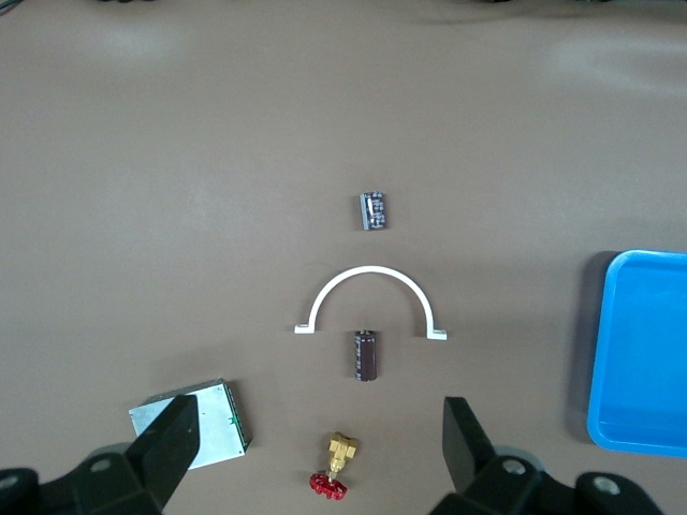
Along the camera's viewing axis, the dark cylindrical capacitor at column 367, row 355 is 54.0 centimetres out.
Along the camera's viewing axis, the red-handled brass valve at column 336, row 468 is 54.8 centimetres out.
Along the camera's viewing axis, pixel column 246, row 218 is 55.8 centimetres out.
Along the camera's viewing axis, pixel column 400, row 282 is 56.0 centimetres out.
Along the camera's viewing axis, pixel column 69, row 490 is 9.9 centimetres out.
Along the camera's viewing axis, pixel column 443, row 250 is 55.7 centimetres out.
